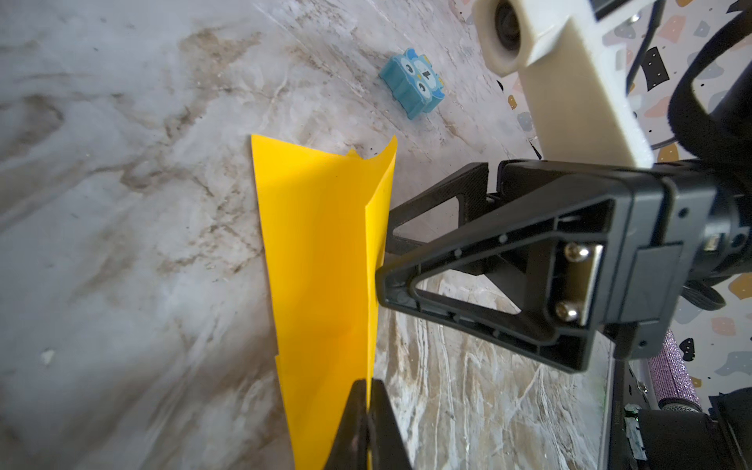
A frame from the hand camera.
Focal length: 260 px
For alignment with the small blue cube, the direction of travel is right.
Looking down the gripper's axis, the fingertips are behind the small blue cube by 21.0 cm.
